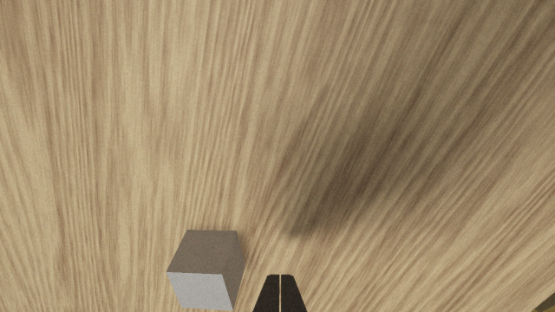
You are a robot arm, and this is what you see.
Query: Quick one: the spot at pixel (236, 149) or the spot at pixel (94, 271), which is farther out from the camera? Reply in plain English.
Result: Seen from the camera, of the spot at pixel (94, 271) and the spot at pixel (236, 149) the further one is the spot at pixel (94, 271).
Query: What depth does the camera see the block @ (207, 269) at? Reply in plain English.
Result: The distance between the lens and the block @ (207, 269) is 6.3 inches.
Query: Judging from the image, how far is the spot at pixel (94, 271) from the block @ (207, 269)? Reply in plain English.
Result: The distance of the spot at pixel (94, 271) from the block @ (207, 269) is about 4.0 inches.
Query: i need the depth for the spot at pixel (413, 280)
Reply in plain English.
Result: The spot at pixel (413, 280) lies at roughly 7.1 inches from the camera.
Query: Where along the depth axis is the spot at pixel (31, 162), counting from the camera? Reply in plain English.
Result: The camera is separated from the spot at pixel (31, 162) by 6.8 inches.
Query: camera to the spot at pixel (473, 261) distance pls
Reply in plain English.
Result: Measured from the camera, the spot at pixel (473, 261) is 6.6 inches away.
